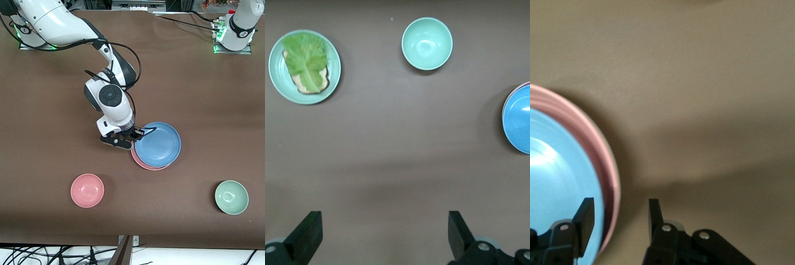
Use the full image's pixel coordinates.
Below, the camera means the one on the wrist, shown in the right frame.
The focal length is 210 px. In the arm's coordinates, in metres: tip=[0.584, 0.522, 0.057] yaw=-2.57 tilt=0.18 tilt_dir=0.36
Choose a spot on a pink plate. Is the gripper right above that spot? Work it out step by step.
Pink plate: pixel (585, 132)
Spot straight below the gripper: (635, 186)
Error right in the picture ≈ -0.041 m
Error up in the picture ≈ 0.058 m
Picture right, in the arm's axes = (cos(yaw), sin(yaw)) = (cos(-2.57), sin(-2.57)) = (-0.841, -0.541)
Picture up, in the arm's axes = (-sin(yaw), cos(yaw)) = (0.541, -0.841)
Move = error right × picture right + error up × picture up = -0.041 × (-0.841, -0.541) + 0.058 × (0.541, -0.841) = (0.066, -0.027) m
Target = tip + move = (0.584, 0.522) + (0.066, -0.027) = (0.650, 0.495) m
Length of the move = √(0.066² + (-0.027)²) = 0.071 m
Lined up (within 0.02 m)? 0.071 ≥ 0.02, so no
